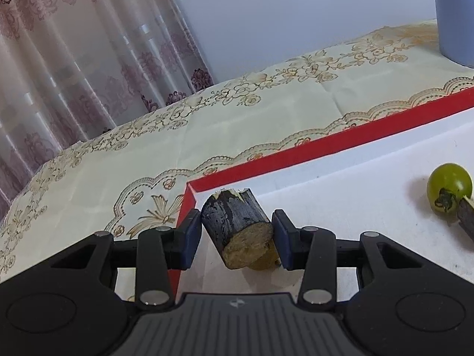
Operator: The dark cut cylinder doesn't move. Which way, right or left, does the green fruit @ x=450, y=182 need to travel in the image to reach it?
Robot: Left
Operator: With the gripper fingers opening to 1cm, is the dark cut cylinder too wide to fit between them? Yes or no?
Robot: Yes
